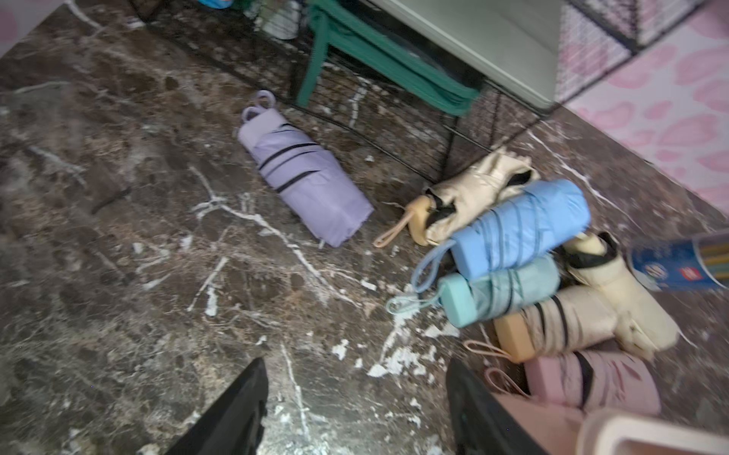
Prompt: Which border of the image, right or left, is nearer to the blue umbrella at pixel (517, 228)?
Response: Right

Prompt: Suppose the blue umbrella at pixel (517, 228) is to be moved into the lilac umbrella at pixel (304, 177)'s column of the photo. Is the needed shift toward the right?
Response: No

